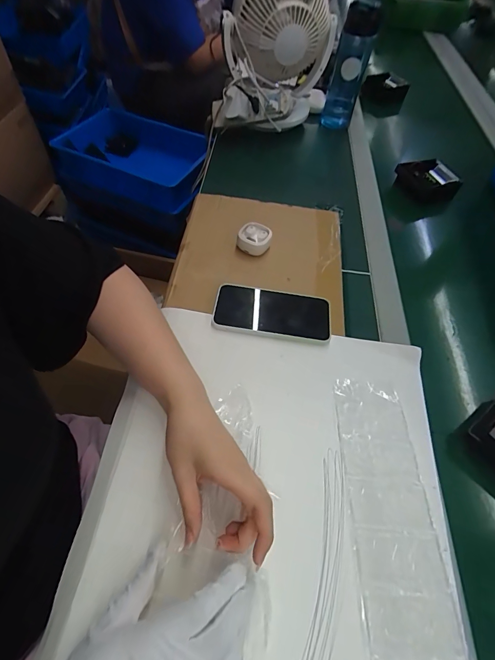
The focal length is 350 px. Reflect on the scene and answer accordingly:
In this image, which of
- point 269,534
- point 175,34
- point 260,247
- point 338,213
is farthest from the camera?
point 175,34

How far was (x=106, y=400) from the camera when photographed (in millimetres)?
862

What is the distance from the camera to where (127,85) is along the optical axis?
1437mm

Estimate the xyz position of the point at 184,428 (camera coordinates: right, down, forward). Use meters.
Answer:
(-0.058, 0.090, 0.325)

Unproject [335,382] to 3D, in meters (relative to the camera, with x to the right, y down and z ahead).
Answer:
(0.107, 0.063, 0.439)

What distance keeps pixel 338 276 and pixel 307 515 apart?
0.338 metres

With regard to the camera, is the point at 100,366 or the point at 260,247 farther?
the point at 100,366

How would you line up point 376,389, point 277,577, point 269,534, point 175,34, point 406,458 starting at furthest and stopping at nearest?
point 175,34
point 376,389
point 406,458
point 277,577
point 269,534

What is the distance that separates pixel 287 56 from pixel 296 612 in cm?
90.6

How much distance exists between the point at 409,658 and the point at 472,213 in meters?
0.891

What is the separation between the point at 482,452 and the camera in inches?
16.71

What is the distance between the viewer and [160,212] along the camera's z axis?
3.172ft

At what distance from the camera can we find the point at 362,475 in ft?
1.274

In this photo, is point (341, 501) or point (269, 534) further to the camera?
point (341, 501)

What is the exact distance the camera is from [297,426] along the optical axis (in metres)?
0.410

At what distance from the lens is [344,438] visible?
15.97 inches

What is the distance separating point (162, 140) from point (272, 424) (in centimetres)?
103.3

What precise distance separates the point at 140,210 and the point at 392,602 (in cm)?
102.5

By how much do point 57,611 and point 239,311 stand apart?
14.28 inches

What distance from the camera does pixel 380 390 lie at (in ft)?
1.460

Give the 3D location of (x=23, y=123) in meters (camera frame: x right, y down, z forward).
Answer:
(-1.064, -0.982, 1.587)

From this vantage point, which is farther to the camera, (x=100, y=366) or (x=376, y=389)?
(x=100, y=366)

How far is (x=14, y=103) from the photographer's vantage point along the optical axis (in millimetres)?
1496
